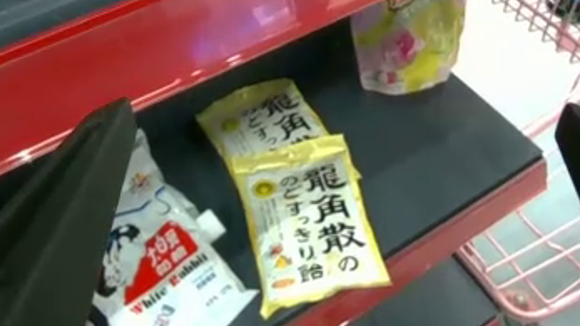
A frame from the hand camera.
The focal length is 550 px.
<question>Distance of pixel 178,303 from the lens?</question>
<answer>Looks like 54 centimeters.</answer>
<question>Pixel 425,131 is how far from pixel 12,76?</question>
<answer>Approximately 55 centimeters.</answer>
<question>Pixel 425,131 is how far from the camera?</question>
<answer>Approximately 68 centimeters.</answer>
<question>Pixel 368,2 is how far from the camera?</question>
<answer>Somewhere near 25 centimeters.</answer>
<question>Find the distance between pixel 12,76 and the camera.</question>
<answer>Around 20 centimeters.</answer>
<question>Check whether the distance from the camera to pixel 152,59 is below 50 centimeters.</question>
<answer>Yep</answer>
